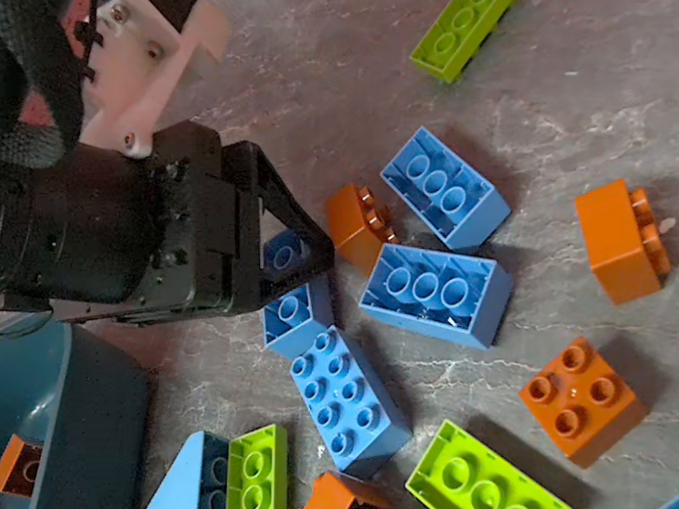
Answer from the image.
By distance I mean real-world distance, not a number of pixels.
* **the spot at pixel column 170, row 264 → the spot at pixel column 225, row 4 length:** 403 mm
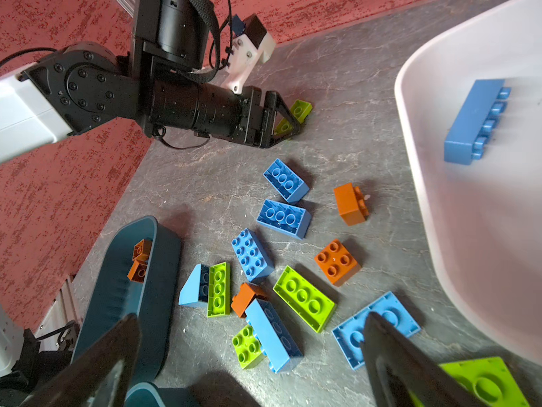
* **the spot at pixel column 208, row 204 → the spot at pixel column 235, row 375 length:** 249 mm
